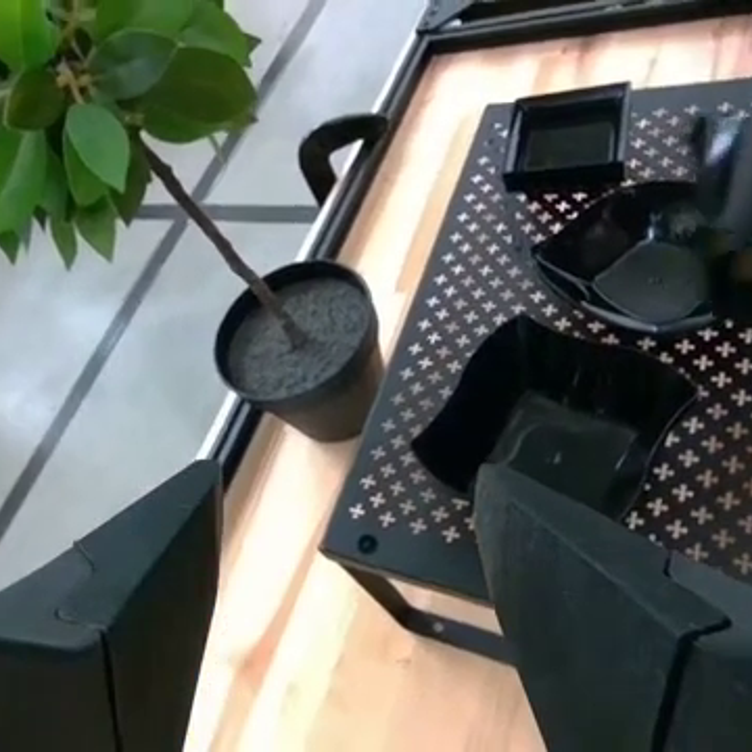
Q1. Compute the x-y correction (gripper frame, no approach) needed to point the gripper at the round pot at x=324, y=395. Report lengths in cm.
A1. right 0.6 cm; down 10.8 cm

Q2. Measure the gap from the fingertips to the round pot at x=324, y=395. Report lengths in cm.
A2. 34.2 cm

